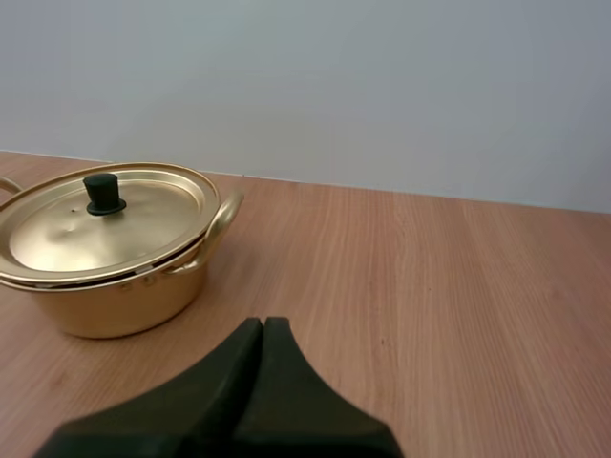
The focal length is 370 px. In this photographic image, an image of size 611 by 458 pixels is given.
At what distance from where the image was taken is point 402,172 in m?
0.466

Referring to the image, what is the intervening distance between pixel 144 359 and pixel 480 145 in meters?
0.409

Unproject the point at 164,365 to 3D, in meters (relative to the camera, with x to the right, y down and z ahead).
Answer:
(-0.099, 0.092, 0.255)

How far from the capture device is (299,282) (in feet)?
1.081

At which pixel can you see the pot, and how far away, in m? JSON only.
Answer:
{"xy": [113, 303], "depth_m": 0.244}

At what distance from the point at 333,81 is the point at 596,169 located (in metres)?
0.319

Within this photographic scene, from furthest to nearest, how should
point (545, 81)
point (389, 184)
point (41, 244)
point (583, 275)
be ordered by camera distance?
1. point (389, 184)
2. point (545, 81)
3. point (583, 275)
4. point (41, 244)

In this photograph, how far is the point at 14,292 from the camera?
0.310m

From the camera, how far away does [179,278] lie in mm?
264

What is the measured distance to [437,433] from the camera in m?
0.222

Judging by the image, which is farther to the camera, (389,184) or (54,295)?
(389,184)

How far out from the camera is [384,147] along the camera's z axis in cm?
45.3

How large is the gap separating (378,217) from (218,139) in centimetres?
23.3

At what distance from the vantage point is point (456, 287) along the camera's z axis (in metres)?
0.331

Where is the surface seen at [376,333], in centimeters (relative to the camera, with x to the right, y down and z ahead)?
(5.3, 7.8, 28.5)

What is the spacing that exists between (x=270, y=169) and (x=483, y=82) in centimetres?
27.0

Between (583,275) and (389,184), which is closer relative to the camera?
(583,275)

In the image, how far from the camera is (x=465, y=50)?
0.381m
